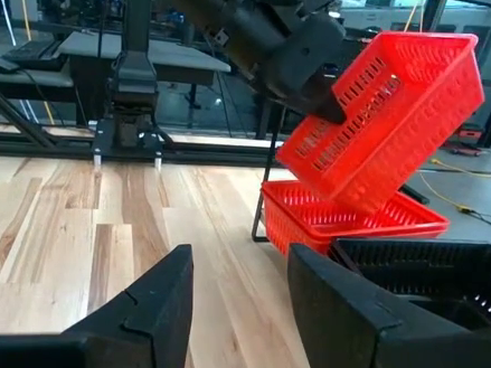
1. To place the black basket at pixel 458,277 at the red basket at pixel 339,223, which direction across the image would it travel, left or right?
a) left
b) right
a
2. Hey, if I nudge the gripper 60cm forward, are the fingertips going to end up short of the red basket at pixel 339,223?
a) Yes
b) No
b
